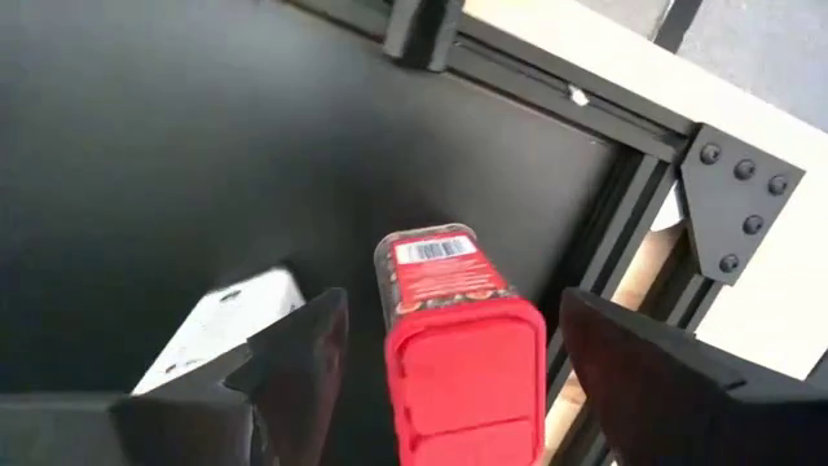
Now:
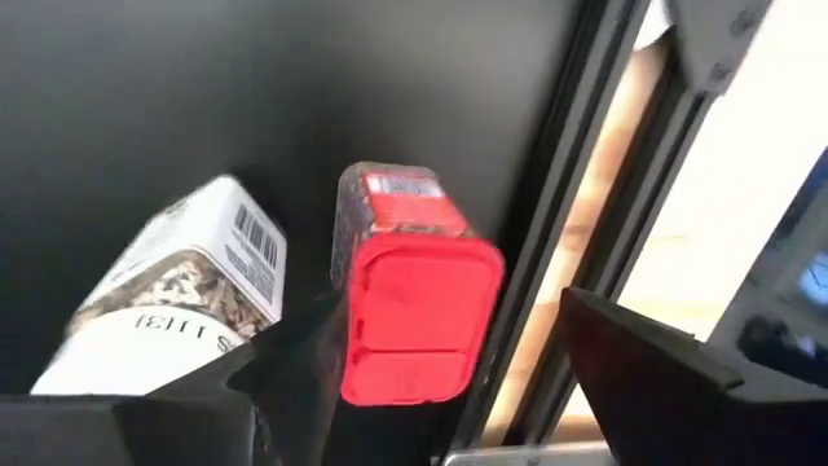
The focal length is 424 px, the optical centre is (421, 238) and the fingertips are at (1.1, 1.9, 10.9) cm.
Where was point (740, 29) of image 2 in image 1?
[749, 232]
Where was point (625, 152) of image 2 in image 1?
[637, 308]
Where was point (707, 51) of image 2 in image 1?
[714, 245]
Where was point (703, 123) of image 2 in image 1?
[712, 304]
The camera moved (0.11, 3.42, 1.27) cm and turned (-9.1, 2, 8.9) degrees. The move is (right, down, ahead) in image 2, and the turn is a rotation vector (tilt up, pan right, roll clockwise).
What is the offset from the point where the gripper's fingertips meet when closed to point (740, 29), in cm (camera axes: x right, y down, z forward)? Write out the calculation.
Same point in image 1: (749, 232)
Lens distortion: small
Without the rotation = (749, 232) rotated by (9.1, -2, -8.9) degrees = (724, 115)
Parallax in y = 115 - 29 = 86 px
Pixels from centre = 115 - 238 = -123 px
Depth = (focal length × move down - pixels from centre × move ahead) / parallax = (424 × 3.42 - (-123) × 1.27) / 86 = (1450.08 - (-156.21)) / 86 = 1606.29 / 86 = 18.7 cm
Right of the camera ≈ 14.3 cm
Down from the camera ≈ -9.4 cm
From the fingertips = (right, down, depth) - fingertips = (14.3, -9.4, 18.7) - (1.1, 1.9, 10.9) = (13.2, -11.3, 7.8) cm
Between the fingers? no
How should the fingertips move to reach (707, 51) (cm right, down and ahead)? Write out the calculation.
Same point in image 1: (714, 245)
Lens distortion: small
Without the rotation = (714, 245) rotated by (9.1, -2, -8.9) degrees = (690, 134)
Parallax in y = 134 - 51 = 83 px
Pixels from centre = 134 - 238 = -104 px
Depth = (focal length × move down - pixels from centre × move ahead) / parallax = (424 × 3.42 - (-104) × 1.27) / 83 = (1450.08 - (-132.08)) / 83 = 1582.16 / 83 = 19.1 cm
Right of the camera ≈ 13.1 cm
Down from the camera ≈ -8.5 cm
From the fingertips = (right, down, depth) - fingertips = (13.1, -8.5, 19.1) - (1.1, 1.9, 10.9) = (12.0, -10.4, 8.2) cm
Between the fingers? no
